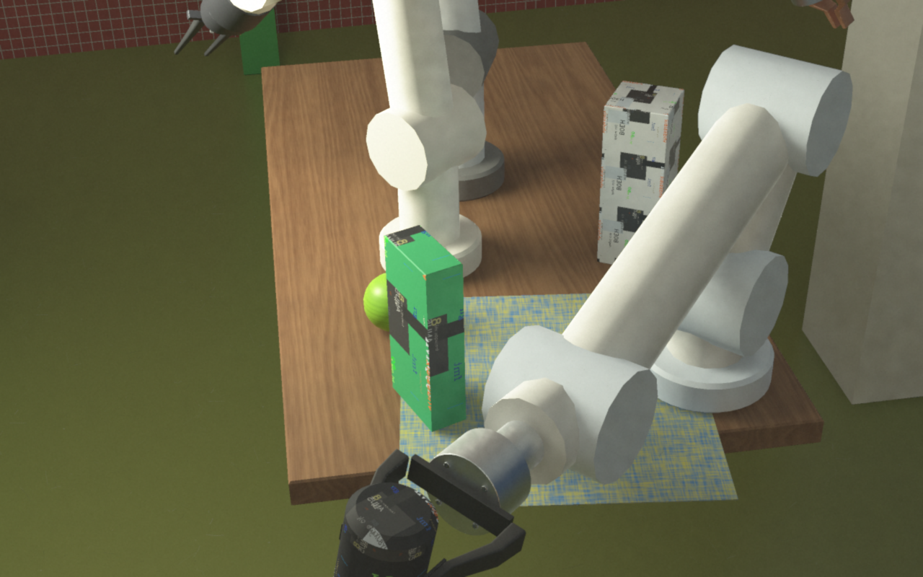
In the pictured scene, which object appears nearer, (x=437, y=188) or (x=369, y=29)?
(x=437, y=188)

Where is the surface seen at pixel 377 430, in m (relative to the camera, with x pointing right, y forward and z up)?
(-0.079, 1.206, -0.133)

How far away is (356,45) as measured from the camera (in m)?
4.22

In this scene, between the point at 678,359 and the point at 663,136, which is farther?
the point at 663,136

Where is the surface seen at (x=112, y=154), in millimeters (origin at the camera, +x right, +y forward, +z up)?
(-975, 3585, 373)

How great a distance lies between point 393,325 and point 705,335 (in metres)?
0.29

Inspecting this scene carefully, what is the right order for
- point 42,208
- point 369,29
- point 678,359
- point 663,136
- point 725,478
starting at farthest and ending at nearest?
point 369,29
point 42,208
point 663,136
point 678,359
point 725,478

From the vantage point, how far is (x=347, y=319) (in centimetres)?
136.1

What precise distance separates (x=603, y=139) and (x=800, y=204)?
204.2cm

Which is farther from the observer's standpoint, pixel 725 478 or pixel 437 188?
pixel 437 188

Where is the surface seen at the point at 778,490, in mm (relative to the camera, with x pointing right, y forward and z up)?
(587, 2380, -373)

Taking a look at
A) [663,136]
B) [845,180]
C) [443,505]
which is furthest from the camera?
[845,180]

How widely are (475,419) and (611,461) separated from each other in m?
0.22

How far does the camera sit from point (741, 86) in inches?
45.94

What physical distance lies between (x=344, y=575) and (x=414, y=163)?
57.6 cm

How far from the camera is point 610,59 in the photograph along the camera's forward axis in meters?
4.08

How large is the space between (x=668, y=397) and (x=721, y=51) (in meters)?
3.09

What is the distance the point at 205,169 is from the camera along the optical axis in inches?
137.86

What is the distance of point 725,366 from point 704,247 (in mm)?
170

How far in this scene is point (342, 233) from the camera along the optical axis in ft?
4.96

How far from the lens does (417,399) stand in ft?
3.97

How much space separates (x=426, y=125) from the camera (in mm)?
1322

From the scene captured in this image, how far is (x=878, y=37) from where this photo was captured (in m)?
2.31
